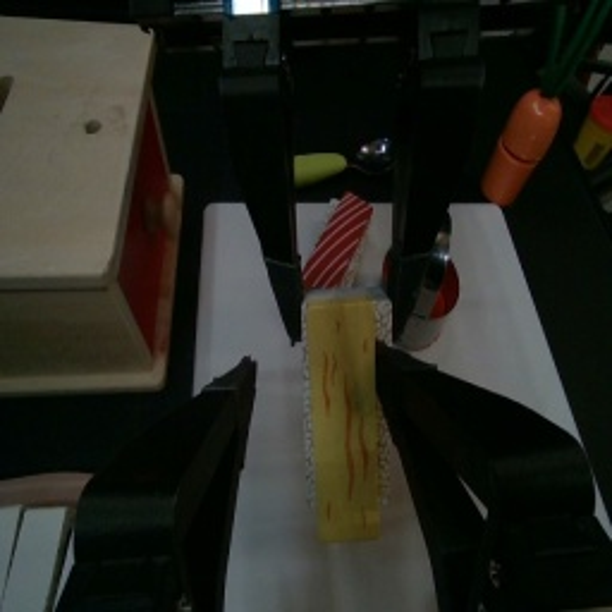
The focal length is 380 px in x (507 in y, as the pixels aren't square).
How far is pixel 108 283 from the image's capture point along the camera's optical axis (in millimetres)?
186

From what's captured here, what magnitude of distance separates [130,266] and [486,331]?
27.0 centimetres

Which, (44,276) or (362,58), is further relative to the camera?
(362,58)

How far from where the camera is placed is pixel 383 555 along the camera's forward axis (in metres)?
0.237

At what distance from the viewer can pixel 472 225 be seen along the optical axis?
1.154 ft

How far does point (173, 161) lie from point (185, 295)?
0.118 m

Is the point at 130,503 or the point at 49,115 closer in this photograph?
the point at 130,503

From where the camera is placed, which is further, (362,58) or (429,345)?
(362,58)

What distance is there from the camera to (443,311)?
272 millimetres

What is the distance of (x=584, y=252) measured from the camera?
351mm

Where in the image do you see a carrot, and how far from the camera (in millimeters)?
(519,149), 332 millimeters

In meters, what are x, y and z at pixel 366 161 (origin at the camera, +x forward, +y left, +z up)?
(0.368, -0.059, 0.109)

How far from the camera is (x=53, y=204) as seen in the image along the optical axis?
0.193 m

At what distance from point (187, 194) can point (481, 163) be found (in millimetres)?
298

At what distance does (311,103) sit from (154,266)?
0.756 ft

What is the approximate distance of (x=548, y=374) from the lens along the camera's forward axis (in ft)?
0.974

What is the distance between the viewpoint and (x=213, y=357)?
27.9 centimetres

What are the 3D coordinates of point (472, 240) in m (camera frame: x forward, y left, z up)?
(0.345, -0.152, 0.047)
